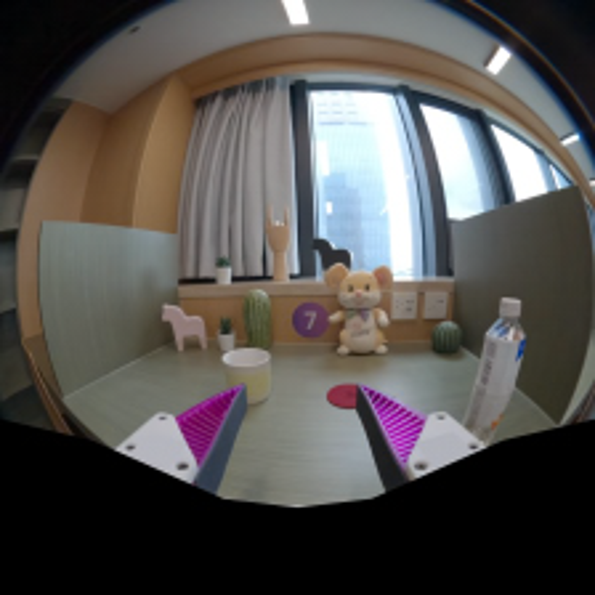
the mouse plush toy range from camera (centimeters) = 60.1
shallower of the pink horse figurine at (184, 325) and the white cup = white cup
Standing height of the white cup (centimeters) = 8.6
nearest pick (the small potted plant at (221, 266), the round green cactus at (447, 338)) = round green cactus
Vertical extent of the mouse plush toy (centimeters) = 23.0
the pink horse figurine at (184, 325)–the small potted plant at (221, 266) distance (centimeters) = 24.0
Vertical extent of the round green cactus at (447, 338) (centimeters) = 8.6
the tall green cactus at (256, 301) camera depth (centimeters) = 67.3
